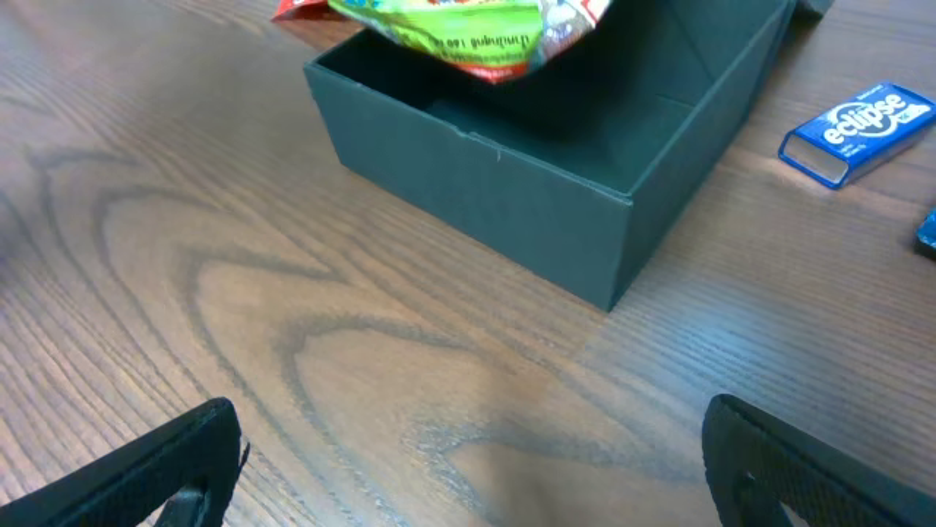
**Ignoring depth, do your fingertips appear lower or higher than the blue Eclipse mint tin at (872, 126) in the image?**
lower

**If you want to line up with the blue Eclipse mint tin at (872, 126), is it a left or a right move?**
right

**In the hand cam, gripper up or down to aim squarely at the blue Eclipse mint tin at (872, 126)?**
up

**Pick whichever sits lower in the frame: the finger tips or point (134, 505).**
point (134, 505)

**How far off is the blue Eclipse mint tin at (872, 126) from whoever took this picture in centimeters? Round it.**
~26 centimetres

